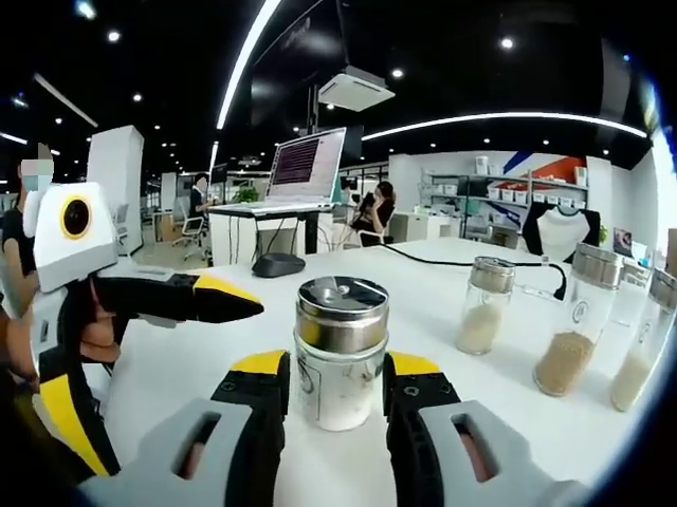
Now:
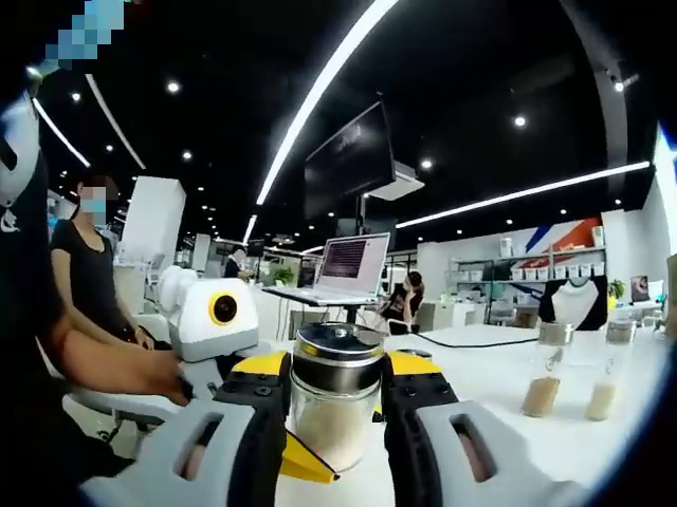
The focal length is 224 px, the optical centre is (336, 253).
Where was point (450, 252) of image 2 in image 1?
[422, 165]
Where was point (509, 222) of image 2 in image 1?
[486, 141]
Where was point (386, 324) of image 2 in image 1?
[357, 236]
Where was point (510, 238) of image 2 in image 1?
[487, 157]
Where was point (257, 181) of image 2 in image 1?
[214, 106]
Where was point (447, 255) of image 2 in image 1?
[420, 167]
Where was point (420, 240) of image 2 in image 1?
[391, 151]
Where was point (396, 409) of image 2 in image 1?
on the gripper
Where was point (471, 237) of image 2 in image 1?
[445, 151]
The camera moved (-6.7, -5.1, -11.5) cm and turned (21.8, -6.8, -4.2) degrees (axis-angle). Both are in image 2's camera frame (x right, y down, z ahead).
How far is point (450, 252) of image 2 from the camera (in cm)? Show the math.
In image 1: (422, 165)
Lens distortion: too large to triangulate
Depth by eye ≈ 519.3 cm
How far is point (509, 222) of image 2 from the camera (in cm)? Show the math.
In image 1: (486, 141)
Lens distortion: too large to triangulate
Depth by eye ≈ 406.9 cm
